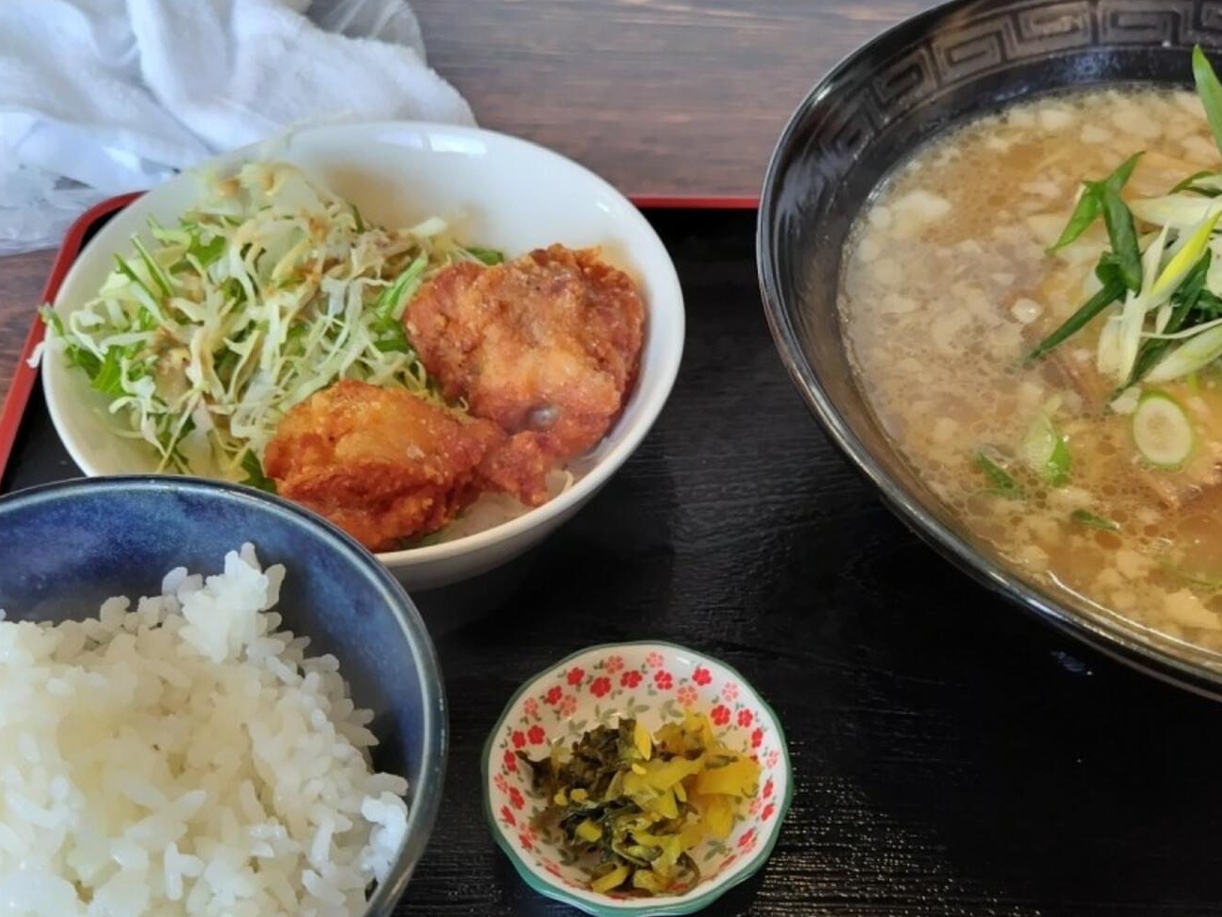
range to the white salad bowl at (414, 190) (m): 0.409
the white steamed rice camera range (m): 0.273
the white salad bowl at (414, 190) measured width (m): 0.153
